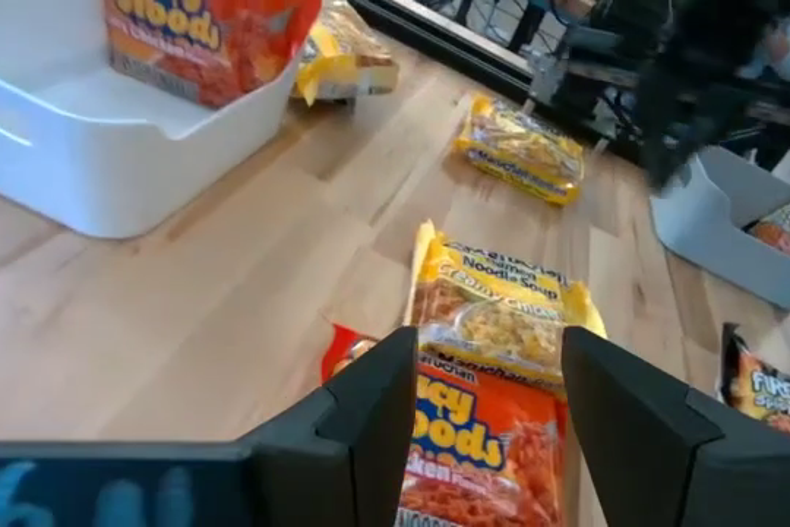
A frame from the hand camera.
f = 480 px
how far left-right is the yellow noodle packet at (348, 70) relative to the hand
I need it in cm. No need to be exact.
10 cm left.

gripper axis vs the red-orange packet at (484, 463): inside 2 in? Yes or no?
No.

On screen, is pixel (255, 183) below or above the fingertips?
Above.

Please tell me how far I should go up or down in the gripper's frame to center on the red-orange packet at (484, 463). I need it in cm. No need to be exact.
10 cm down.

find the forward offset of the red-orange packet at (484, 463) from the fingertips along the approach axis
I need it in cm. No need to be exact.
7 cm.

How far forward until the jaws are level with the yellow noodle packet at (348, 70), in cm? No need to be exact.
32 cm.

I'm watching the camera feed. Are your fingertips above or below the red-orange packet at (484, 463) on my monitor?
Above.

